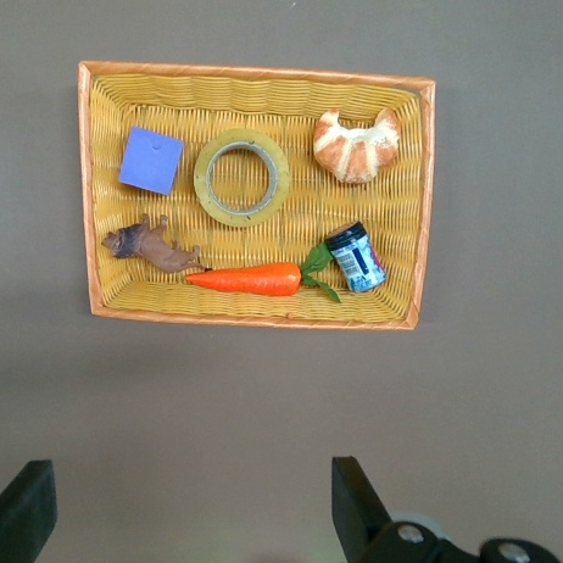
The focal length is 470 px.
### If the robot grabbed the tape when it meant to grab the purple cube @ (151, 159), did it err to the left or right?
right

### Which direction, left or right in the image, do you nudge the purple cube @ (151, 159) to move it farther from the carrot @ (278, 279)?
left

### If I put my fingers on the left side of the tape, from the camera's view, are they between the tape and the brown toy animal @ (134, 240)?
yes

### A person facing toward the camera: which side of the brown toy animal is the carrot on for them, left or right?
left

